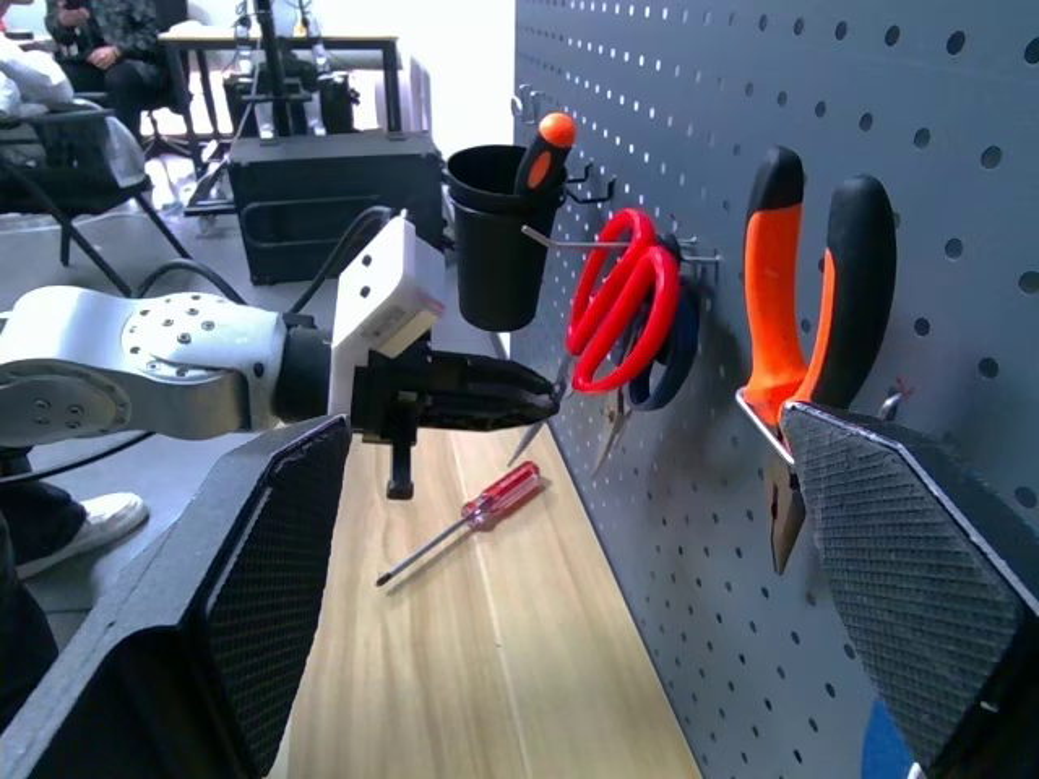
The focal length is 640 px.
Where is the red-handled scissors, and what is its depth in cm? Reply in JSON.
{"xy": [643, 276], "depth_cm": 28.3}
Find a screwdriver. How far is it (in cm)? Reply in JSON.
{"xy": [481, 515], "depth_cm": 52.5}
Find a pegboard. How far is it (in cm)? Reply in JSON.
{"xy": [914, 96], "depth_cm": 19.3}
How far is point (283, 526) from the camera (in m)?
0.07
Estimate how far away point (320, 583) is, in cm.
8.9
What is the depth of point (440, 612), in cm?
45.2
